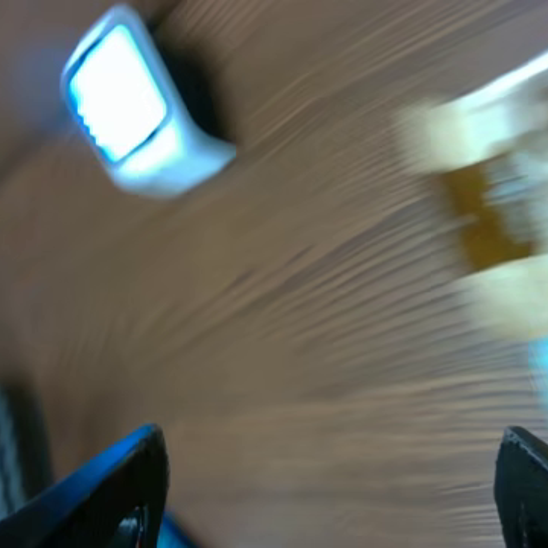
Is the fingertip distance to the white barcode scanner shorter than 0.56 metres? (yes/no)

yes

